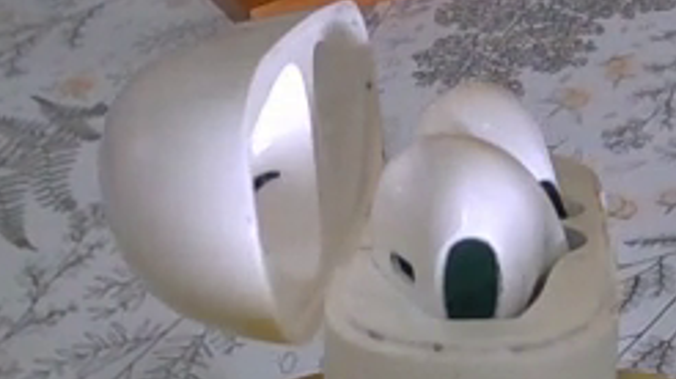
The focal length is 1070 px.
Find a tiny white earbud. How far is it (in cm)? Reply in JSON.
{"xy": [465, 232], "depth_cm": 7.2}
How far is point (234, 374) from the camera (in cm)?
31.0
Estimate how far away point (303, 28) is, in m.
0.085
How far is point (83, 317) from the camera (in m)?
0.338
